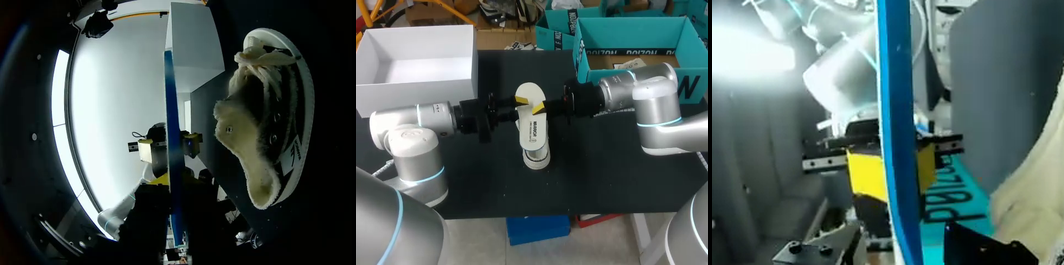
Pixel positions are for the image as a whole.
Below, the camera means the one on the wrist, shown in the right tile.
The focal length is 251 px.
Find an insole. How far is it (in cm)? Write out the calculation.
Pixel: (893, 141)
Edge pixels: (878, 128), (915, 126)
Size in the image = sqrt((915 - 878)**2 + (128 - 126)**2) = 37 px
Real size ~ 1.1 cm
Depth = focal length * real size / size in the image = 251 * 1.1 / 37 = 7.5 cm
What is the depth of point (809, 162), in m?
0.194
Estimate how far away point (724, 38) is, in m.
1.626
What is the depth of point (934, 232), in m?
0.360
